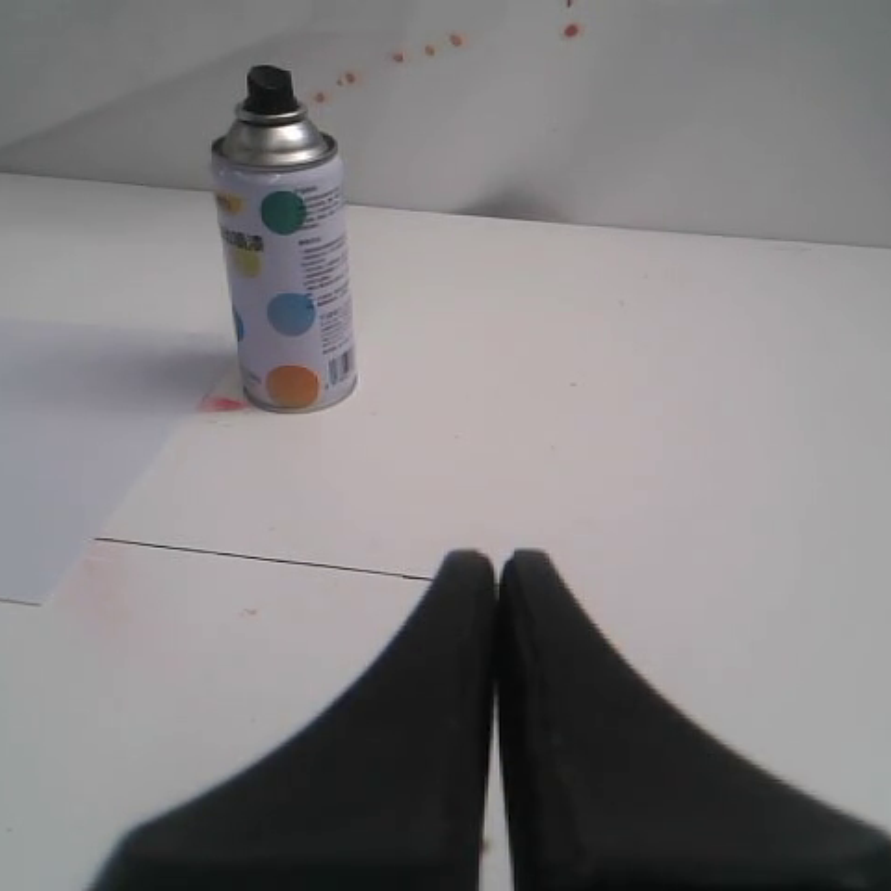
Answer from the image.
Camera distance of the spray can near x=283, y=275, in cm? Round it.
It's about 44 cm away.
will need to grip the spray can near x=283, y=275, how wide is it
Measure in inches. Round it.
I'd estimate 2 in.
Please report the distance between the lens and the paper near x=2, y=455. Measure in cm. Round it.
It's 44 cm away.
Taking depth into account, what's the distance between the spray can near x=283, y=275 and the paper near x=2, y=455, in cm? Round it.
It comes to 16 cm.
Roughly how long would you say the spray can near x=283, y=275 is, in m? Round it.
It measures roughly 0.17 m.
